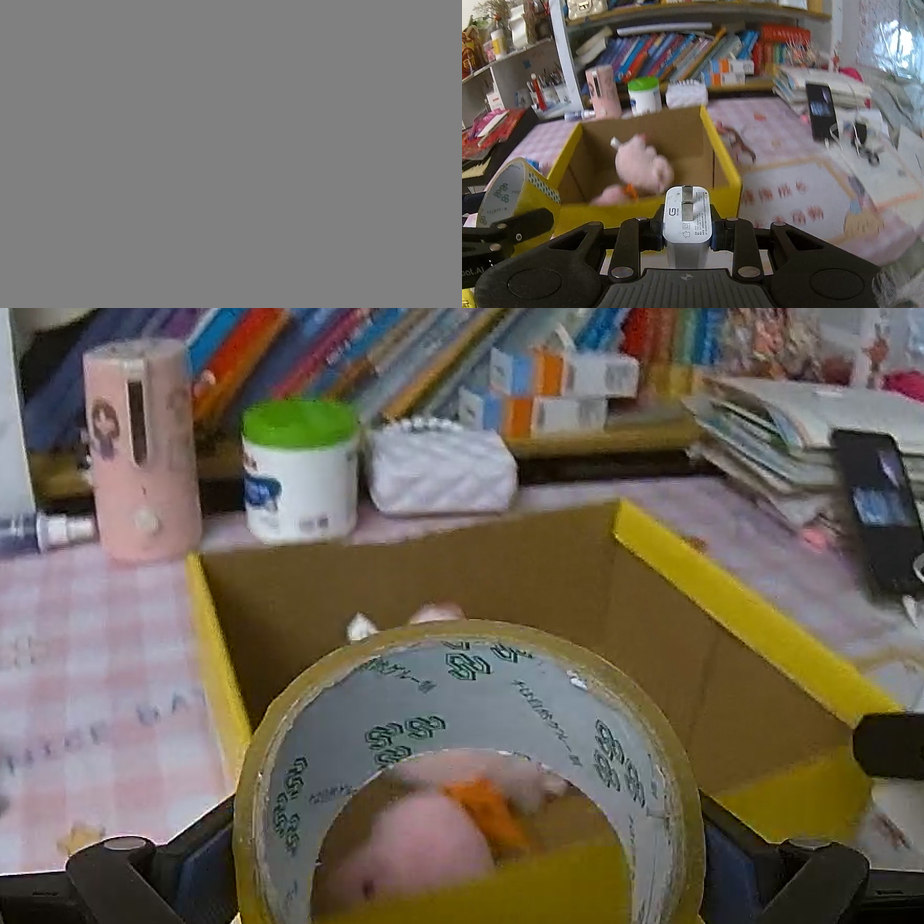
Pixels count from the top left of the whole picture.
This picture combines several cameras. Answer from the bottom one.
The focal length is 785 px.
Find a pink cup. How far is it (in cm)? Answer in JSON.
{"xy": [139, 447], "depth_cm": 53.2}
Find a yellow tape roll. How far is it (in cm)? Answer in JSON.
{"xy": [637, 762], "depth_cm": 13.1}
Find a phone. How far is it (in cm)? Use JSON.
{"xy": [878, 510], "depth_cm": 61.4}
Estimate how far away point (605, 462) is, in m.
0.829
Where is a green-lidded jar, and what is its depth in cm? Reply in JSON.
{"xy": [301, 468], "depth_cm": 58.3}
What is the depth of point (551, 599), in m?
0.447
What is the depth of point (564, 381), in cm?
77.4
